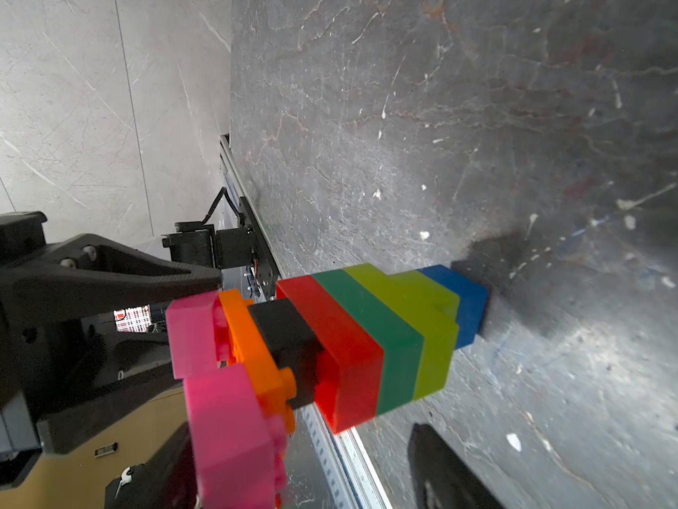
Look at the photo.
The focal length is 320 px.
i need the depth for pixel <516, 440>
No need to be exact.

0.17 m.

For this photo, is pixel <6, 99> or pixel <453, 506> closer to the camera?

Pixel <453, 506>.

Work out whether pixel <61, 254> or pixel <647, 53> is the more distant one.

Pixel <61, 254>.

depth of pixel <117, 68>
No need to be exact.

0.55 m.

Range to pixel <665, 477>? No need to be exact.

0.13 m.

